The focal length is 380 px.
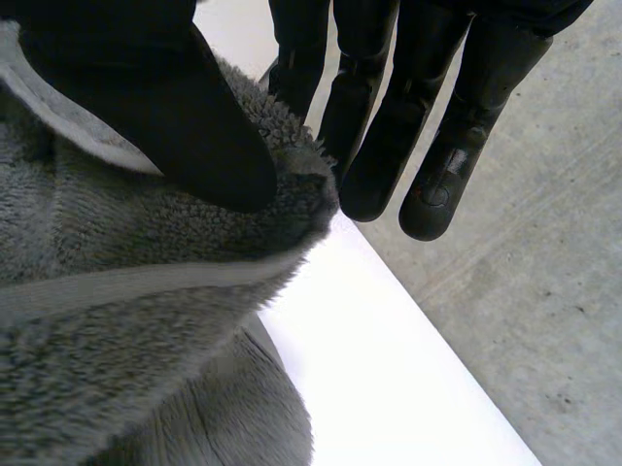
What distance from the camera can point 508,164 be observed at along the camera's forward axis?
551 mm

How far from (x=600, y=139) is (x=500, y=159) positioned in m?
0.119

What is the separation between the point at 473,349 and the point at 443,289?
0.093 metres

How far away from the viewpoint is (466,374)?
53.2 centimetres

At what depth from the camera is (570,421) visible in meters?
0.479

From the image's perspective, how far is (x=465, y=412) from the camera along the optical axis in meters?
0.442

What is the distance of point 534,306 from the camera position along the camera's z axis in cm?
51.4

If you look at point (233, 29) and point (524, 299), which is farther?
point (233, 29)

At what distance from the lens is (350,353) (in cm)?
36.0

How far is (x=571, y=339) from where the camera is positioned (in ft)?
1.599

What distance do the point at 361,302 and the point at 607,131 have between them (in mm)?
390

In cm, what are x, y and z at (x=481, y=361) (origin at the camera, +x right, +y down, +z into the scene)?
(24.8, 18.8, 54.2)

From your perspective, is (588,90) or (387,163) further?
(588,90)

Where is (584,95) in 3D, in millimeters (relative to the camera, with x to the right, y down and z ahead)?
(371, -180, 508)

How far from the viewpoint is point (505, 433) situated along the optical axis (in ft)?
1.578

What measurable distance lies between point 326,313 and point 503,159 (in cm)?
36.8

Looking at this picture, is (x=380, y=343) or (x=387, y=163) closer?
(x=387, y=163)
